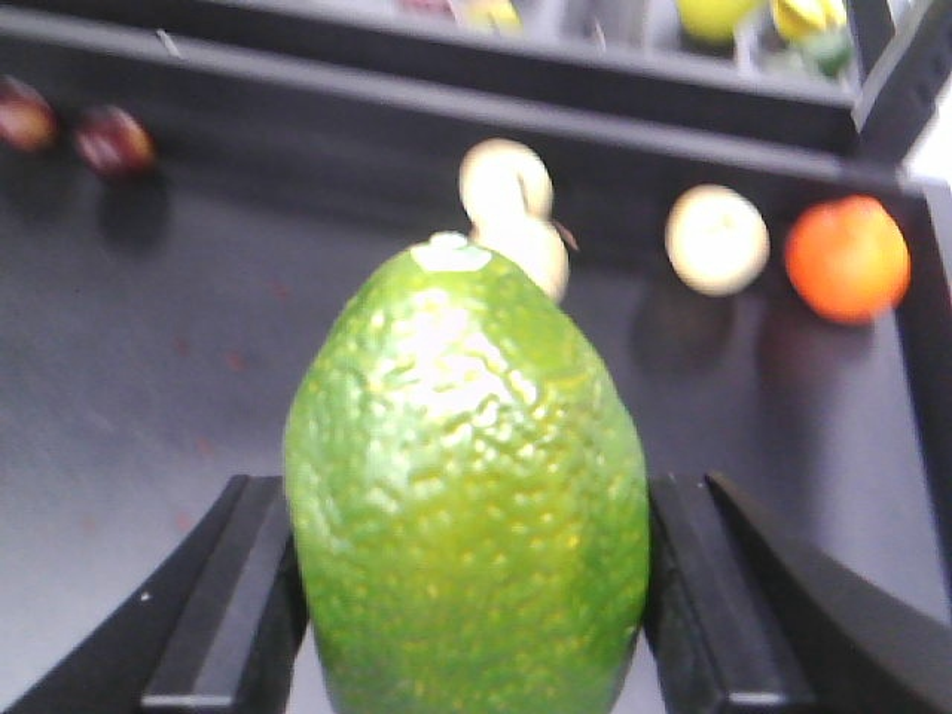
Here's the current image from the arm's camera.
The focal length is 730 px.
Q: For a two-finger grasp, how wide is the pale yellow fruit at 716,237? No need to be exact.
A: 9 cm
